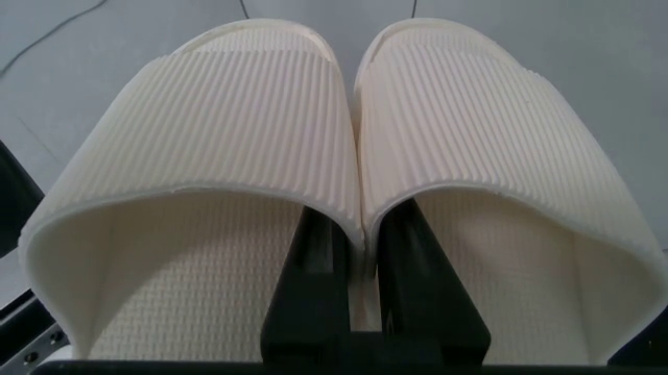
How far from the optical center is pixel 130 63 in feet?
2.992

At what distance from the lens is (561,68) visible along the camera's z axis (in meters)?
0.364

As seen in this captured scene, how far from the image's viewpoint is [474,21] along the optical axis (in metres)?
0.418

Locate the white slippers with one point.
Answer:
(240, 115)
